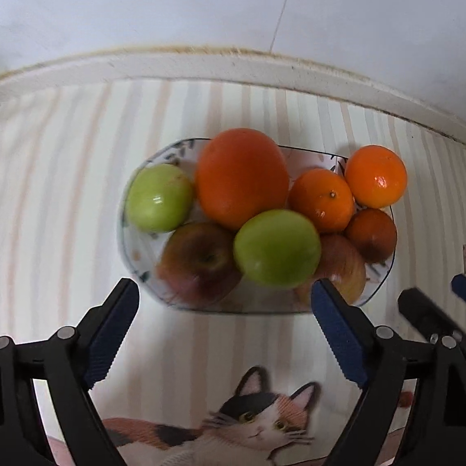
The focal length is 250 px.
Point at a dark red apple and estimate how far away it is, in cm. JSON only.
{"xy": [197, 267], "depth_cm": 16.5}
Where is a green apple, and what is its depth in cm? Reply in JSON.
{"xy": [277, 248], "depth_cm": 14.5}
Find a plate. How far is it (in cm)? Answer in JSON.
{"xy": [140, 248], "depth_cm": 21.0}
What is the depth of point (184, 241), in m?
0.173
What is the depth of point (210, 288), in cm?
16.7
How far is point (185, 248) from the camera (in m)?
0.170
